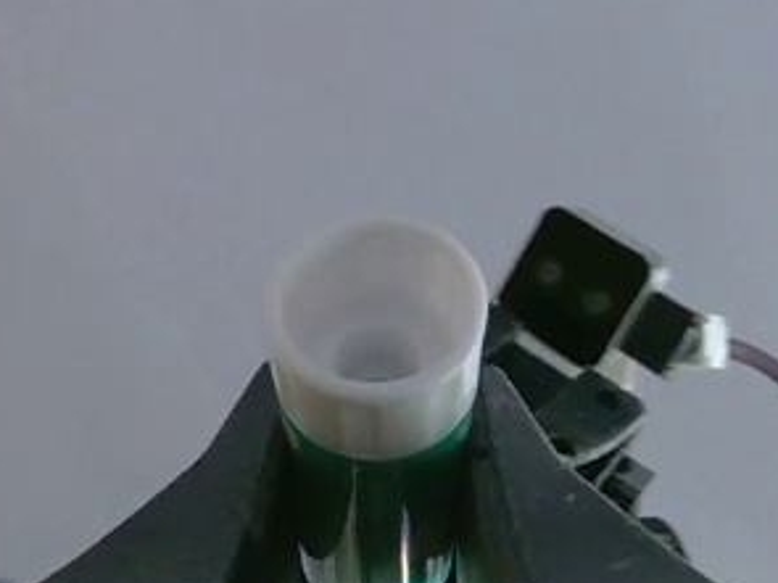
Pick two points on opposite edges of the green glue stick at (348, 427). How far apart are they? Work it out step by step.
Physical size ~ 1.8 cm
Edges: (286, 419), (461, 443)
Size in pixels = sqrt((461 - 286)**2 + (443 - 419)**2) = 177 px
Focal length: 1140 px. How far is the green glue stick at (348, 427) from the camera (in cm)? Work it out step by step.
Distance from the camera = focal length * physical size / size in pixels = 1140 * 1.8 / 177 = 11.6 cm
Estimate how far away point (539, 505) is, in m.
0.101
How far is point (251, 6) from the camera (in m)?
0.773
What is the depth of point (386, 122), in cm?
78.8
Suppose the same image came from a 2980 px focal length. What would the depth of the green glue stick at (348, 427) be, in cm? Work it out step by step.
Distance from the camera = focal length * physical size / size in pixels = 2980 * 1.8 / 177 = 30.3 cm
